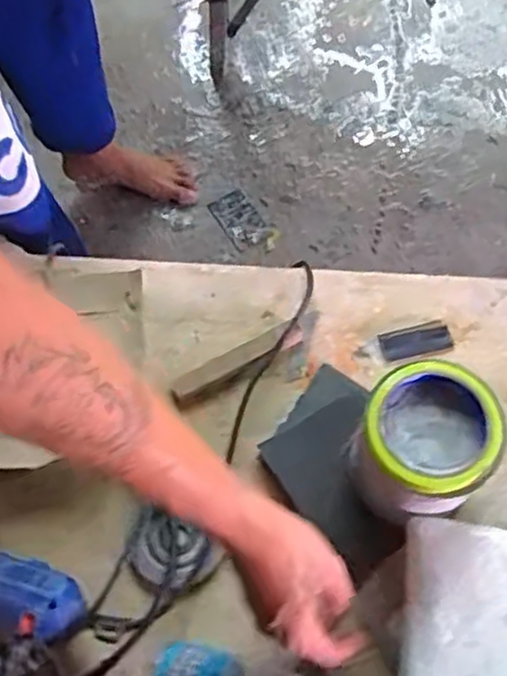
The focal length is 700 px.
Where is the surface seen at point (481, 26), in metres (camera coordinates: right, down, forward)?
(0.475, -0.650, 1.403)

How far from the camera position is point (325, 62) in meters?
1.383

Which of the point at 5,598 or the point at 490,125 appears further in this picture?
the point at 490,125

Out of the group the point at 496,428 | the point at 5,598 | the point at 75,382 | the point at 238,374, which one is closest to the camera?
the point at 75,382

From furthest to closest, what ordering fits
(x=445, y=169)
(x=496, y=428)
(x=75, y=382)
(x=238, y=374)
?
(x=445, y=169)
(x=238, y=374)
(x=496, y=428)
(x=75, y=382)

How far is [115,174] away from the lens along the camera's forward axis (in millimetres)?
1230

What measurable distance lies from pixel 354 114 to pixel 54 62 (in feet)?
2.129

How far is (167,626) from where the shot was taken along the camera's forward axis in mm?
596

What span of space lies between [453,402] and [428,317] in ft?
0.622

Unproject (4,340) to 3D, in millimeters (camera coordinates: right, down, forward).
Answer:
(-125, 0, 361)

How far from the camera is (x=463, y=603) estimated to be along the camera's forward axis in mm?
528

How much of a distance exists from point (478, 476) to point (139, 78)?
1.145 m

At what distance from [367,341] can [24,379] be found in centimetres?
40.6

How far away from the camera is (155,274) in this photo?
73.5 centimetres

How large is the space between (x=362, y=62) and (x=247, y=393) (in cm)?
95.5

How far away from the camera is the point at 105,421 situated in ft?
1.303

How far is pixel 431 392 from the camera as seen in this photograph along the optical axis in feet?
1.761

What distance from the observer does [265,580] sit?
0.477 meters

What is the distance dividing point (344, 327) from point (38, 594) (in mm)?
360

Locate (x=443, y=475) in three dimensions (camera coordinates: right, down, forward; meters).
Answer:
(0.136, 0.097, 0.504)

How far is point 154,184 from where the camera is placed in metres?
1.249

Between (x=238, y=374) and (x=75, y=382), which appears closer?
(x=75, y=382)

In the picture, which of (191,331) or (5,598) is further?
(191,331)
